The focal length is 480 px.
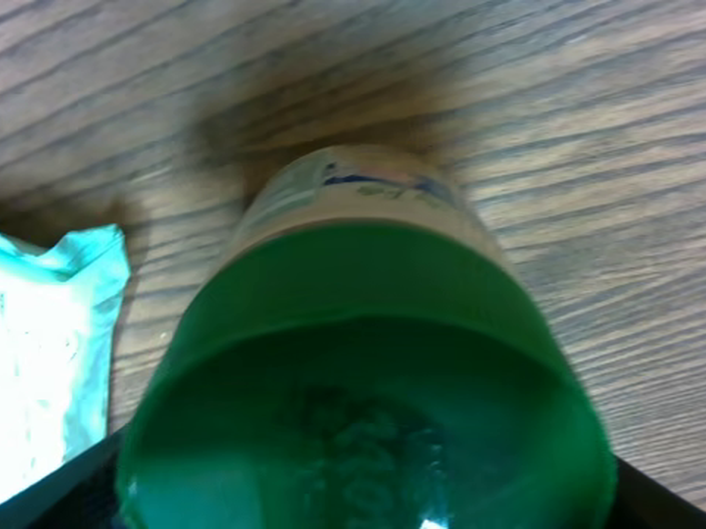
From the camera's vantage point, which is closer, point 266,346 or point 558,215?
point 266,346

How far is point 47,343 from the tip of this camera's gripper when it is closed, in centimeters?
8.0

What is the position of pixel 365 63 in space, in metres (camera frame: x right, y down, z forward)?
(0.003, -0.049, 0.117)

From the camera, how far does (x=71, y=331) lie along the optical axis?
117 mm

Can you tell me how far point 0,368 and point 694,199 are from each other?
19.4 cm

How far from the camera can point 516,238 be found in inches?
5.41

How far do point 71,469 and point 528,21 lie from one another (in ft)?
0.422

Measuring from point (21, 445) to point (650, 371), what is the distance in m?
0.200

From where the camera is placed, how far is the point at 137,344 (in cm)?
15.3

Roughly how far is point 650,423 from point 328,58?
163 mm

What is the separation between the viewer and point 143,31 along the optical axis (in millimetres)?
114

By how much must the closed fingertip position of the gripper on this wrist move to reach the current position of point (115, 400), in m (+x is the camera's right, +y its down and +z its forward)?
(-0.081, 0.012, 0.068)

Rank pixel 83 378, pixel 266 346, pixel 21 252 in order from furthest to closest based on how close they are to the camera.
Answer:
pixel 83 378 → pixel 21 252 → pixel 266 346

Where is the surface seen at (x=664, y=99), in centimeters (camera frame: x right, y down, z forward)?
(8.0, -4.3, 12.1)

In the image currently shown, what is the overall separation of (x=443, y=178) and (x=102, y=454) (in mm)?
93

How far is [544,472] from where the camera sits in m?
0.060

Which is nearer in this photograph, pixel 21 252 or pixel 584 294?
pixel 21 252

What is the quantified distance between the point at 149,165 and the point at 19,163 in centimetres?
3.5

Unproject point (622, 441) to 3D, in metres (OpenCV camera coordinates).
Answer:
(0.098, 0.064, 0.171)

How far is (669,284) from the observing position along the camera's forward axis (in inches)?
5.65

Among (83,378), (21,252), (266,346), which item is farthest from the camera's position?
(83,378)

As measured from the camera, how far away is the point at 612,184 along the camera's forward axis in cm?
13.0

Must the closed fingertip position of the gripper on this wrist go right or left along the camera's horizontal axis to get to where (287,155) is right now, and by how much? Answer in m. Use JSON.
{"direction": "left", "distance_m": 0.018}

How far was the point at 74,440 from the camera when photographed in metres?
0.140

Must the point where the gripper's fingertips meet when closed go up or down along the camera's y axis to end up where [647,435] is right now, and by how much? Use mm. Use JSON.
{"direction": "down", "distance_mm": 27}

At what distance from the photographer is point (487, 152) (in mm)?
126

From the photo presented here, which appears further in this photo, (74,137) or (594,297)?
(594,297)
